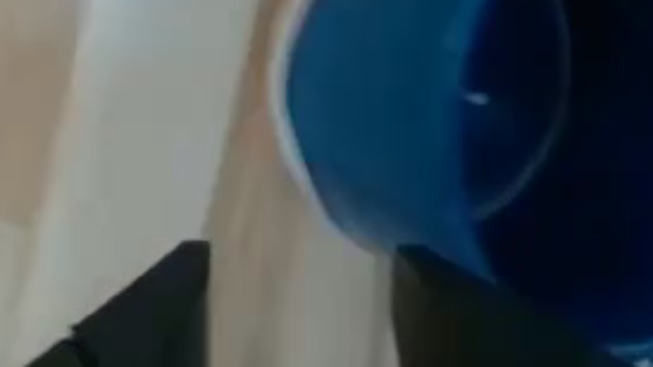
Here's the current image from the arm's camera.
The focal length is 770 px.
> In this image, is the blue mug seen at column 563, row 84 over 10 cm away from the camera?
yes
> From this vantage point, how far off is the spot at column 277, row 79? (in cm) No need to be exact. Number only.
22
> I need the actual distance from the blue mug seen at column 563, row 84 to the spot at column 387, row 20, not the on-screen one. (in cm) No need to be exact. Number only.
9
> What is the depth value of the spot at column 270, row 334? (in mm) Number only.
237
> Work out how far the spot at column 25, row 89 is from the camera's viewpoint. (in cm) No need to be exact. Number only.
19
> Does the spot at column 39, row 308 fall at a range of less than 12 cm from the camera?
no
